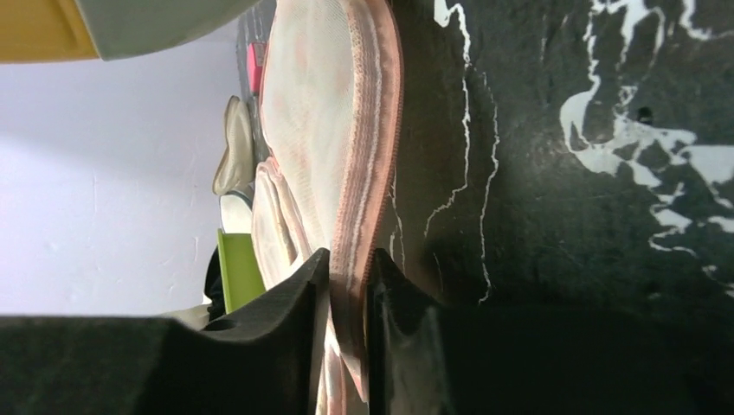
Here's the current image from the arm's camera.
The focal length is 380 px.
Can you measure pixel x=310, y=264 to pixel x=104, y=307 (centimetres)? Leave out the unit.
89.4
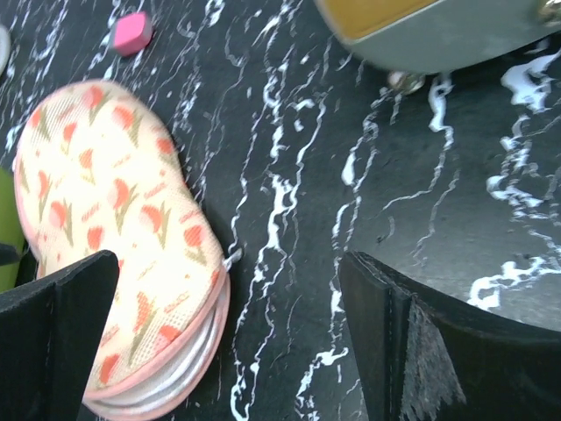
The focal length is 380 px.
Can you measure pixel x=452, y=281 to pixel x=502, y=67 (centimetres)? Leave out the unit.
15.6
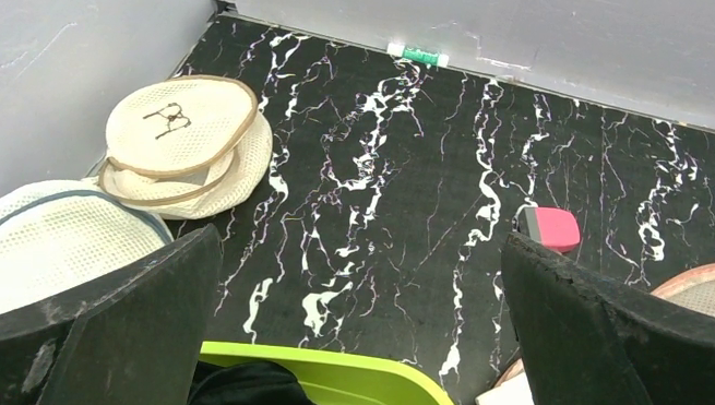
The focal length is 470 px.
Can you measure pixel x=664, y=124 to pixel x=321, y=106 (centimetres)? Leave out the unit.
41.5
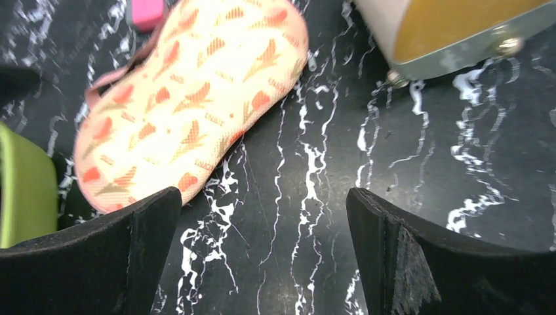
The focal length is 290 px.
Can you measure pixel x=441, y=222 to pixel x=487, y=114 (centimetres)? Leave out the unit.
12.7
